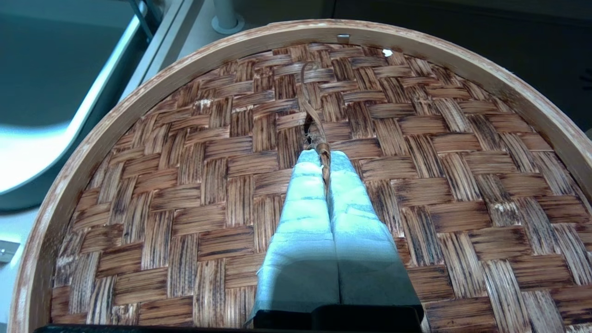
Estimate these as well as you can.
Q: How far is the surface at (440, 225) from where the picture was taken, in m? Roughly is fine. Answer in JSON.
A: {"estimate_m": 0.16}
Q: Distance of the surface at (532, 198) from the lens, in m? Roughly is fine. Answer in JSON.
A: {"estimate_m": 0.16}
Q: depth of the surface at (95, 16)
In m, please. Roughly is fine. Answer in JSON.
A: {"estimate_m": 0.50}
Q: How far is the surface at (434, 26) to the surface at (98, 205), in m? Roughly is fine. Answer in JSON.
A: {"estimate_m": 0.55}
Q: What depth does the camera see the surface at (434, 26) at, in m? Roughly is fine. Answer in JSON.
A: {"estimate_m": 0.50}
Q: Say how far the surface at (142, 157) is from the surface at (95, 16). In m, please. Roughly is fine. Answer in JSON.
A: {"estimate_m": 0.46}
